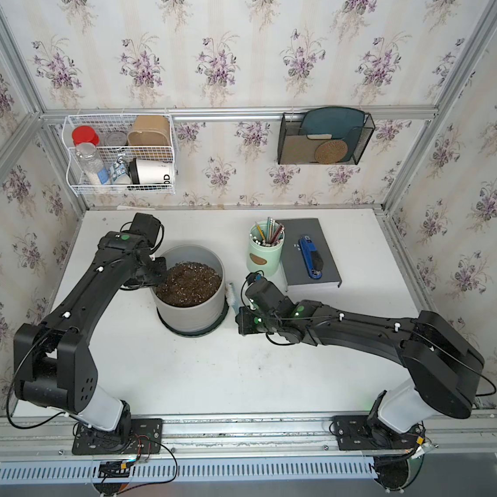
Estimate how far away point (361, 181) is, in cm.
120.5
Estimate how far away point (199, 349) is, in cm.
88.4
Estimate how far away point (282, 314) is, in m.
0.67
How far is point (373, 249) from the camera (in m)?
1.11
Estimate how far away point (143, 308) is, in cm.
95.9
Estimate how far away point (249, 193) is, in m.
1.24
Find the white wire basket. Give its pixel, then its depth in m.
(105, 157), 0.958 m
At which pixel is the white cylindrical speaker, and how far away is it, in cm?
(141, 171), 94.2 cm
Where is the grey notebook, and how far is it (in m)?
(307, 259), 1.010 m
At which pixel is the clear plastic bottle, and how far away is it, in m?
(90, 165), 0.926 m
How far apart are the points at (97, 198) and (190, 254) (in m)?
0.57
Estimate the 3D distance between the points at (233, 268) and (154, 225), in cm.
41.3
